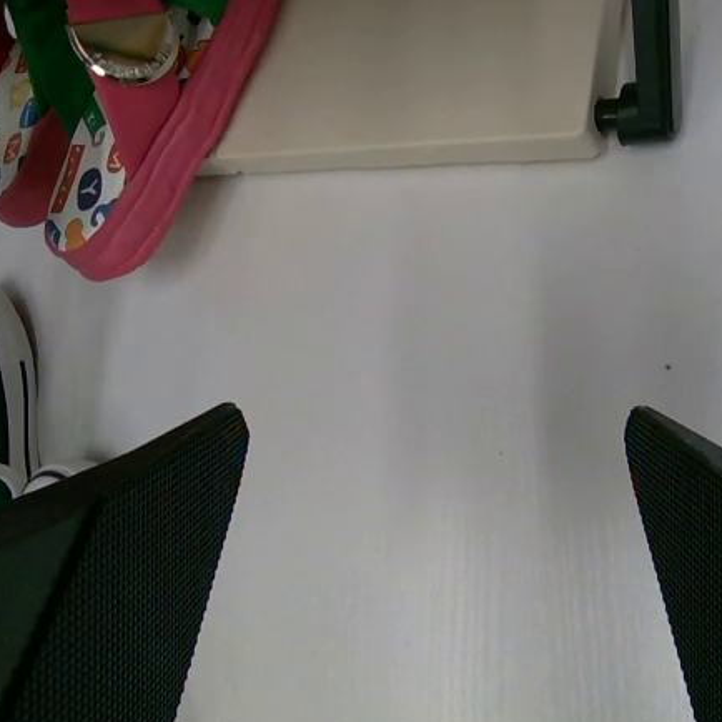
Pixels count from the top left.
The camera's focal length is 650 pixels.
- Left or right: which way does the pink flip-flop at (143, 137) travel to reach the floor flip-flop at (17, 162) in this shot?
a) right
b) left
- b
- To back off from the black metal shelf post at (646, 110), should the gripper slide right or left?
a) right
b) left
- b
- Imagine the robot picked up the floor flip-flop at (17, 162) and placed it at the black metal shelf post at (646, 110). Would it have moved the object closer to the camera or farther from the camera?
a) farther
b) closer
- b
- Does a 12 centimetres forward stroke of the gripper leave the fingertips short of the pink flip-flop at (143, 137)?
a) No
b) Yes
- b
